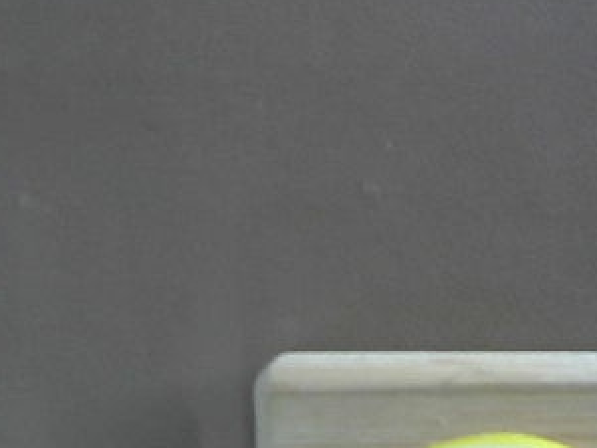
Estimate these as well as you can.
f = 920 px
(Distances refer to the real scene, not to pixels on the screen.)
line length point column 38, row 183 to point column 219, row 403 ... 5.4cm
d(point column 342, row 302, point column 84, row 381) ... 5.1cm
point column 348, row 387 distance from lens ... 15.7cm
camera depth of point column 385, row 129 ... 17.1cm
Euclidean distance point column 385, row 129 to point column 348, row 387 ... 4.8cm
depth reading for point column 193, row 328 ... 17.7cm
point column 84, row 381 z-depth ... 18.1cm
